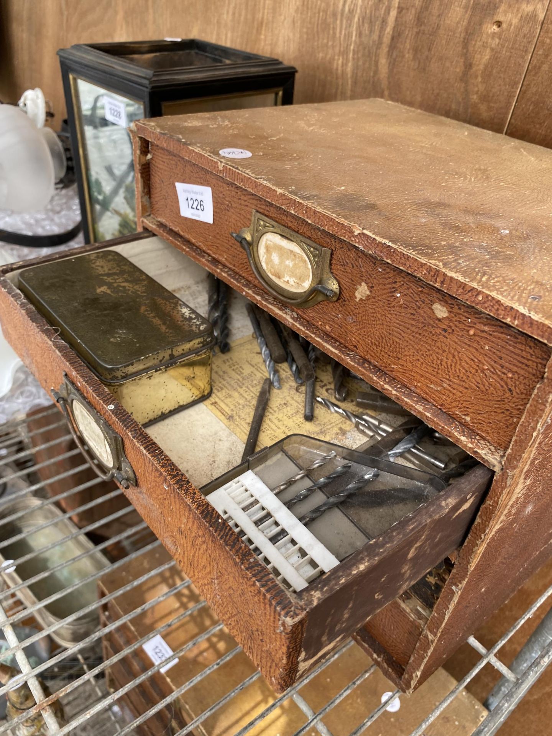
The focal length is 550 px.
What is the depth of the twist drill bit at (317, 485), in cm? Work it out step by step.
Endpoints: (285, 506), (351, 464)
Physical size ~ 7.8 cm
Apparent size = sqrt((351 - 285)**2 + (506 - 464)**2) = 78 px
Distance = focal length * physical size / apparent size = 550 * 7.8 / 78 = 55.0 cm
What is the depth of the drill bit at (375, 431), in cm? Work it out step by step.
Endpoints: (318, 396), (443, 470)
Physical size ~ 17.6 cm
Apparent size = sqrt((443 - 318)**2 + (470 - 396)**2) = 145 px
Distance = focal length * physical size / apparent size = 550 * 17.6 / 145 = 66.8 cm
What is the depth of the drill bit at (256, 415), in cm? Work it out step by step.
Endpoints: (267, 377), (246, 460)
Physical size ~ 10.5 cm
Apparent size = sqrt((267 - 246)**2 + (460 - 377)**2) = 86 px
Distance = focal length * physical size / apparent size = 550 * 10.5 / 86 = 67.2 cm
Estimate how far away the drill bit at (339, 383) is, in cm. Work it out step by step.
Endpoints: (337, 361), (342, 401)
Physical size ~ 5.4 cm
Apparent size = sqrt((342 - 337)**2 + (401 - 361)**2) = 40 px
Distance = focal length * physical size / apparent size = 550 * 5.4 / 40 = 74.2 cm
